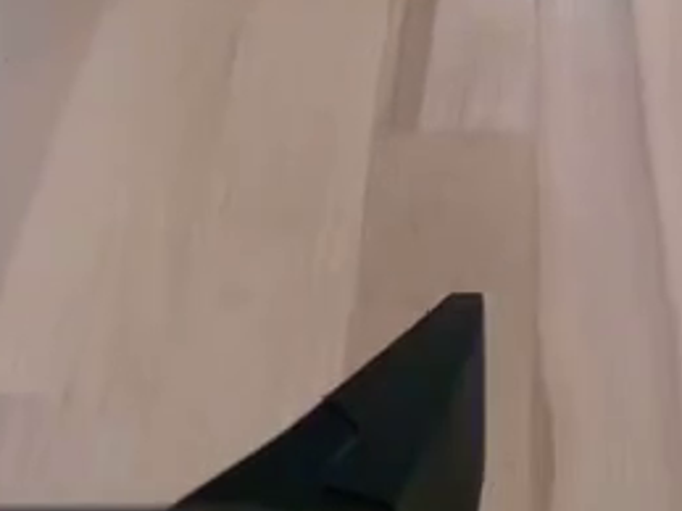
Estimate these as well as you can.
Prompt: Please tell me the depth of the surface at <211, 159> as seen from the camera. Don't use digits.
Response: twenty-six centimetres

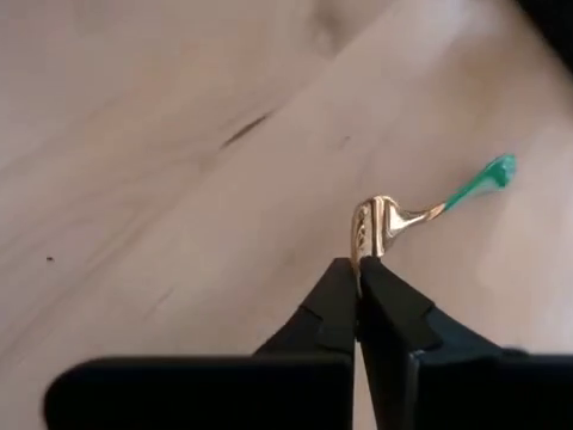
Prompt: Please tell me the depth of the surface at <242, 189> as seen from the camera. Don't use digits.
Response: seventeen centimetres

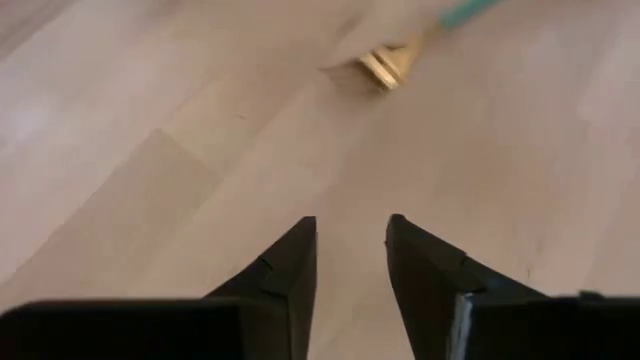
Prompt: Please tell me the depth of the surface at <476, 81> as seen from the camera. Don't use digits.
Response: twenty centimetres

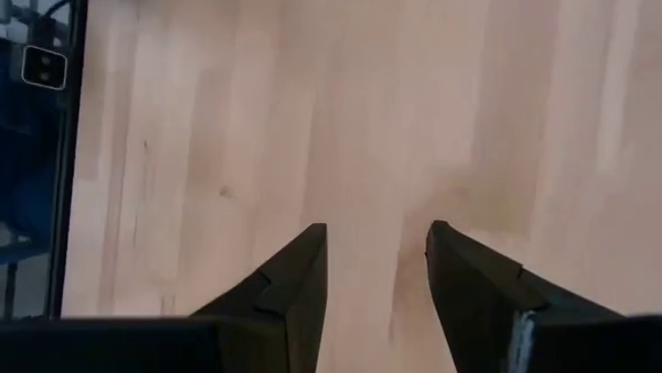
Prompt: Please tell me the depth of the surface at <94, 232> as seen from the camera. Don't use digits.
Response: forty-six centimetres

